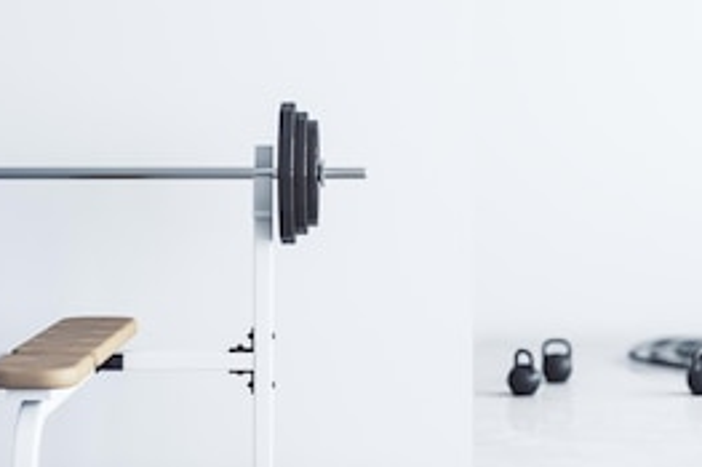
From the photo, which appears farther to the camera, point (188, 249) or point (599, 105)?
point (599, 105)

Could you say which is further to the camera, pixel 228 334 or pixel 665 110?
pixel 665 110

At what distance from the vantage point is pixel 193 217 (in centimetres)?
489

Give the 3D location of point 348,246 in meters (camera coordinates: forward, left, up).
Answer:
(4.89, 0.01, -0.04)

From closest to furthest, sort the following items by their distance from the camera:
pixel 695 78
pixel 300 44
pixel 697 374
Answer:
1. pixel 300 44
2. pixel 697 374
3. pixel 695 78

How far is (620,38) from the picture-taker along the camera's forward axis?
8304mm

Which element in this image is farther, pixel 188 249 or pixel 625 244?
pixel 625 244

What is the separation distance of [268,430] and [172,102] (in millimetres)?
1027

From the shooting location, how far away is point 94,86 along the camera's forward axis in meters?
4.88

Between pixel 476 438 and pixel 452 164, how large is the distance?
1.16 meters

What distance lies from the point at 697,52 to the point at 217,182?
403 centimetres

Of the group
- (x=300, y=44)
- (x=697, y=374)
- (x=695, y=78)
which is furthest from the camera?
(x=695, y=78)

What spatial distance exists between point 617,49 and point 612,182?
64cm

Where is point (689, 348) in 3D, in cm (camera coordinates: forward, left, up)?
(749, -144, -49)

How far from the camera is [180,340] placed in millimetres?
4888

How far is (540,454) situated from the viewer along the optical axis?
5.38 m

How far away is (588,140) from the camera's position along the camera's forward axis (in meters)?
8.30

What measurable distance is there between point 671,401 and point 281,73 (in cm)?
234

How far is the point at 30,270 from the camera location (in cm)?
491

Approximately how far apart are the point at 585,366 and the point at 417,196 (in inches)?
105

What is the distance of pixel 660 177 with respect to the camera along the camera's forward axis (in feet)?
27.2

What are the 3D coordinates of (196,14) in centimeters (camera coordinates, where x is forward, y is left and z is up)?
(488, 43, 61)

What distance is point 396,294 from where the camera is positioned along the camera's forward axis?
4.89m
